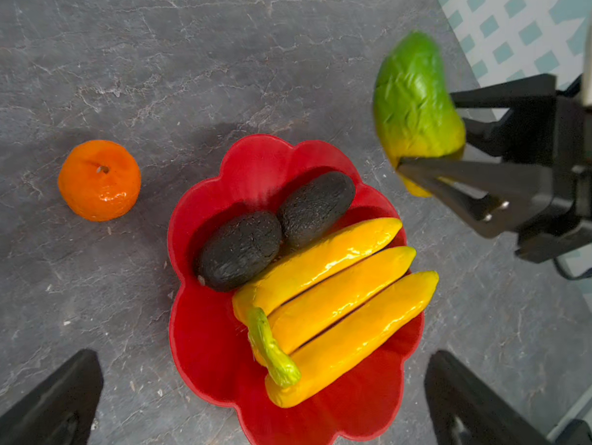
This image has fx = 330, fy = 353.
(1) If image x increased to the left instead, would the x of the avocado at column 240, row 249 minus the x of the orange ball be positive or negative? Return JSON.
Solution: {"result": "negative"}
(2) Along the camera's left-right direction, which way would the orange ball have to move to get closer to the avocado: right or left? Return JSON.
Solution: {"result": "right"}
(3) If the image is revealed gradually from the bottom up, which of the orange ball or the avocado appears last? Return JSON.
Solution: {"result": "the orange ball"}
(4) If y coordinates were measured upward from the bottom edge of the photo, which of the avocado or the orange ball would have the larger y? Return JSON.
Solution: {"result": "the orange ball"}
